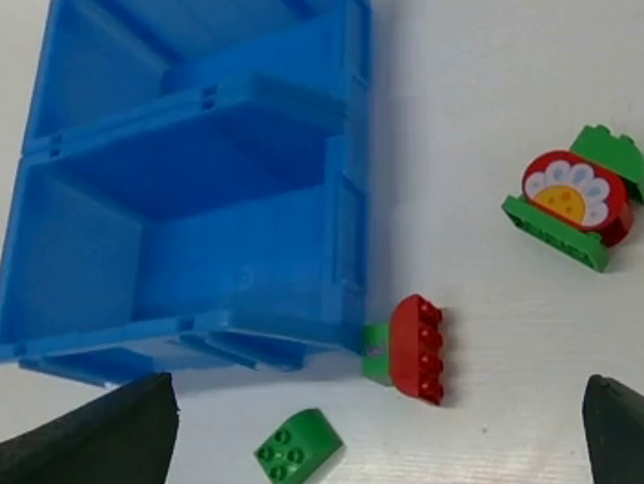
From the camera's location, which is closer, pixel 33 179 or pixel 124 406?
pixel 124 406

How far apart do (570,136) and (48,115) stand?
14.77 inches

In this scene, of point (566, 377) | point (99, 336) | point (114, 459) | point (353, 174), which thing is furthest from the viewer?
point (353, 174)

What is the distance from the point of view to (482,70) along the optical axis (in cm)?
49.9

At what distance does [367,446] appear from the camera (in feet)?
1.454

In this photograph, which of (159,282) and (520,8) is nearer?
(520,8)

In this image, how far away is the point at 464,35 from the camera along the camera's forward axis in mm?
517

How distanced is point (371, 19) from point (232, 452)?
32.5 cm

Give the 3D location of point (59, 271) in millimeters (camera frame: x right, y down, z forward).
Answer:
(-188, 22, 539)

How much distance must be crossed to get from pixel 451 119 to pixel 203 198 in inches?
7.85

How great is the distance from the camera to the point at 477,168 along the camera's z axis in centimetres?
47.3

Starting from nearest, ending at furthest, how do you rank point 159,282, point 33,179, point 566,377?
point 566,377, point 33,179, point 159,282

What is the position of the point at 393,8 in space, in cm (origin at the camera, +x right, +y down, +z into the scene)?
(5.6, -17.9, 56.2)

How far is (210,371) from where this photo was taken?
53.0cm

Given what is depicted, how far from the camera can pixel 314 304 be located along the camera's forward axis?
0.500m

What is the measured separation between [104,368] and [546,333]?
0.301 metres

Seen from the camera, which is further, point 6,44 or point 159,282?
point 6,44

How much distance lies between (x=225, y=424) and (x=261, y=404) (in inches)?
1.28

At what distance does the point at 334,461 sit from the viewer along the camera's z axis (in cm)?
45.1

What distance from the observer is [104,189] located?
560mm

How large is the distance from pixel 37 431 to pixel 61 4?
1.785ft

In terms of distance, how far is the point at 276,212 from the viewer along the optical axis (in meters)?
0.548

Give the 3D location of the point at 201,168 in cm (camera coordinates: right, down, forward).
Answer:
(-8.4, -5.0, 52.4)
